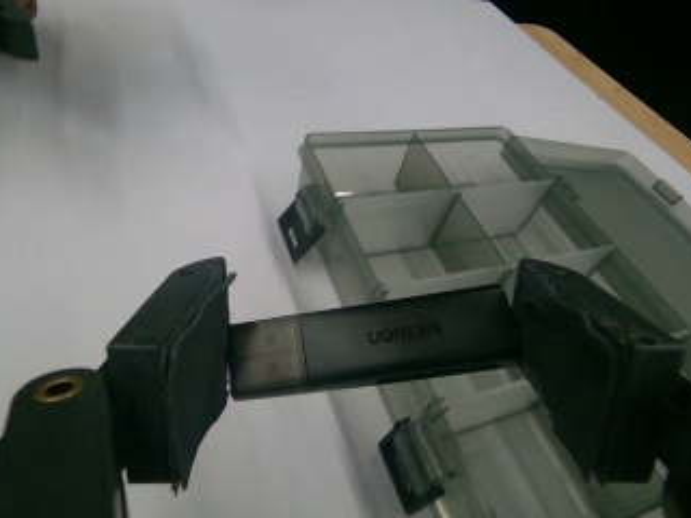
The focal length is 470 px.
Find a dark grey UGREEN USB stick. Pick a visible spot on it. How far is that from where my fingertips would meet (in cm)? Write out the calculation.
Where the fingertips would meet: at (368, 294), depth ≈ 11.2 cm
Dark grey UGREEN USB stick: at (383, 344), depth ≈ 8.5 cm
Ahead = object depth − fingertip depth = 8.5 − 11.2 = -2.7 cm
Right of the fingertips ≈ 0.0 cm
Down from the fingertips ≈ 0.7 cm
Straight-line distance = √(ahead² + right² + down²) = √((-2.7)² + 0.0² + 0.7²) = 2.8 cm
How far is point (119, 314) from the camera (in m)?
0.20
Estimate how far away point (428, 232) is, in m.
0.25
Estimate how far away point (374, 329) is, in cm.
8.6
